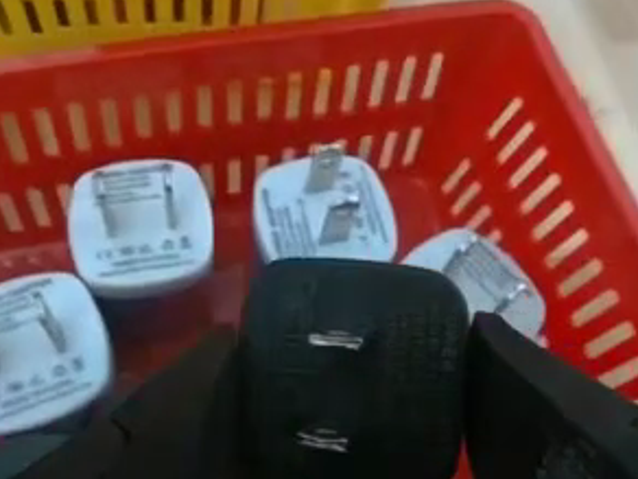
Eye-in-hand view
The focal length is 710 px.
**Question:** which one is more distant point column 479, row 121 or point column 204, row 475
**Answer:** Point column 479, row 121.

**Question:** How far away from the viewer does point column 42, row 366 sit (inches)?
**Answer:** 5.2 inches.

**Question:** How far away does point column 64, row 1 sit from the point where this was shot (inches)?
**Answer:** 6.2 inches.

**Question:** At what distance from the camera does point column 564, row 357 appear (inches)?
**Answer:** 6.3 inches.

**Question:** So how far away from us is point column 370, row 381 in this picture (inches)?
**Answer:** 3.8 inches.

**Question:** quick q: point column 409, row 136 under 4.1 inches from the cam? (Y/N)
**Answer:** N.

